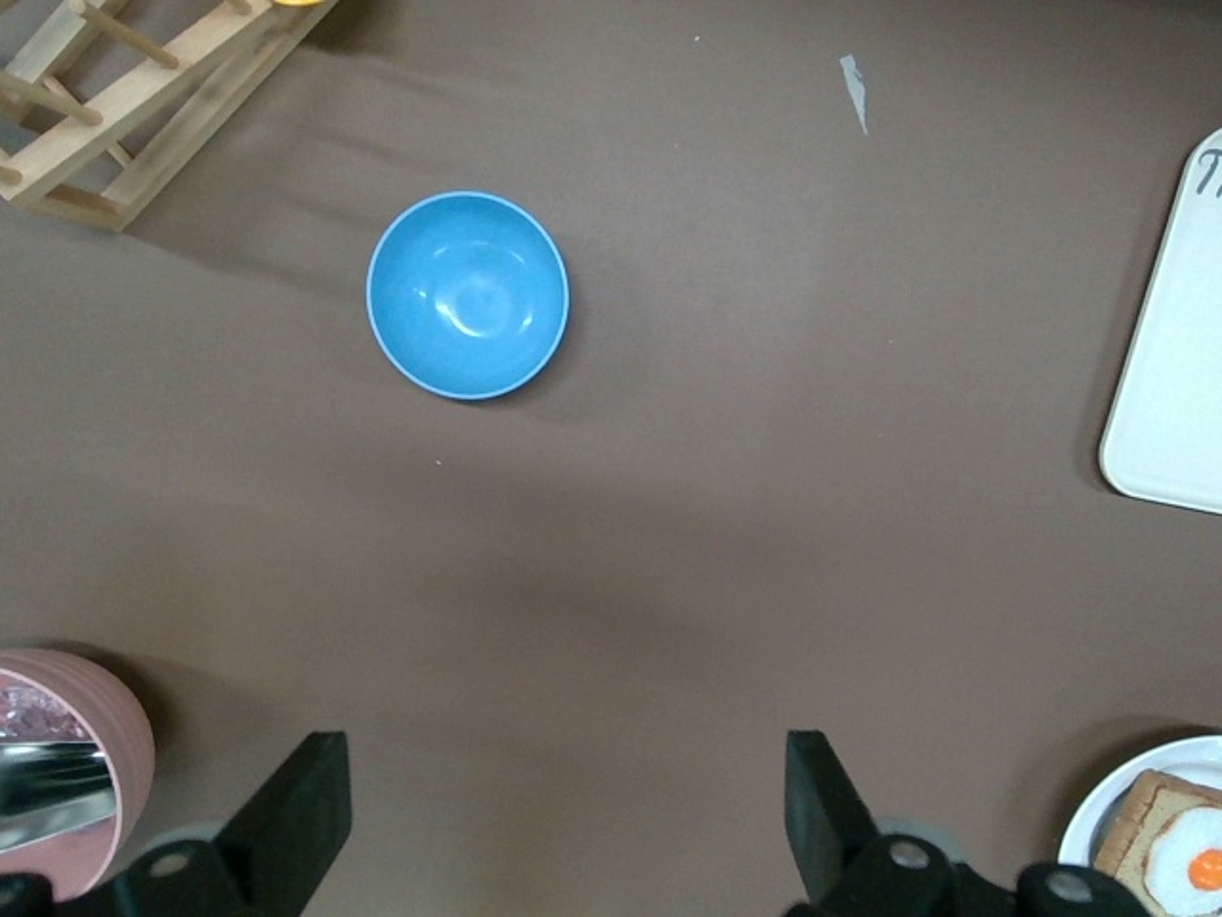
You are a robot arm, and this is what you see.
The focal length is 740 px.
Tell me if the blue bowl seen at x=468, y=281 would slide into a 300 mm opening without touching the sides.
Yes.

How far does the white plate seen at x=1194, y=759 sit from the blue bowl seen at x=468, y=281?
Roughly 648 mm.

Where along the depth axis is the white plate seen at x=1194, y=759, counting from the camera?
Roughly 557 mm from the viewpoint.

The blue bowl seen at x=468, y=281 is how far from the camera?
The depth is 520 mm.

